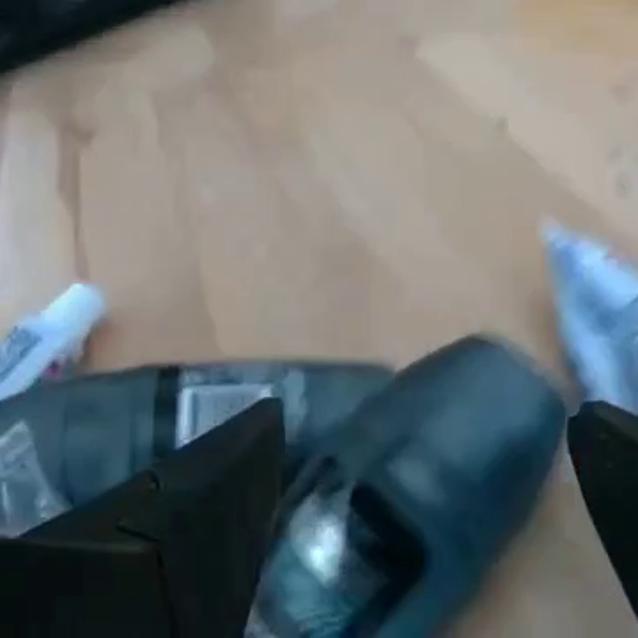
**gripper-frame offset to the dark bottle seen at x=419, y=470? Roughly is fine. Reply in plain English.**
0.00 m to the left, 0.01 m down and 0.00 m back.

